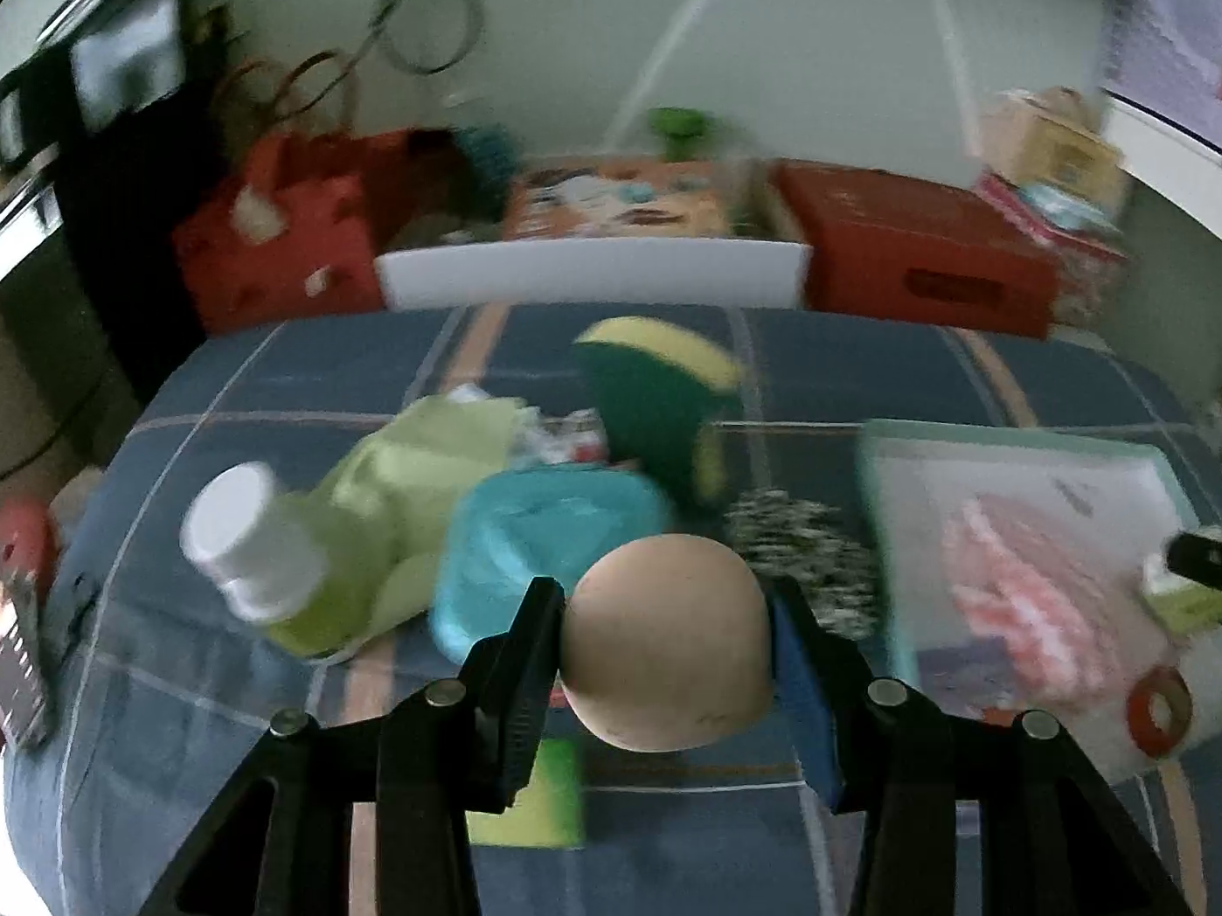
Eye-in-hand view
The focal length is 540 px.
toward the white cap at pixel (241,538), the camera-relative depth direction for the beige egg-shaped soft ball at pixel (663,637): farther
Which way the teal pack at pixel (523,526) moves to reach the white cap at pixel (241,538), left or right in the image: left.
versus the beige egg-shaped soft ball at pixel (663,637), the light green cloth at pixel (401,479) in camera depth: farther
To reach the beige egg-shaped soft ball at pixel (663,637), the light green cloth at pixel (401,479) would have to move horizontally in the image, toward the right.
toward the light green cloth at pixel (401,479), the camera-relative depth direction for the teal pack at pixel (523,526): farther
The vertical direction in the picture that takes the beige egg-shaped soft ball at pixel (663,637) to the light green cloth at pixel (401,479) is up.
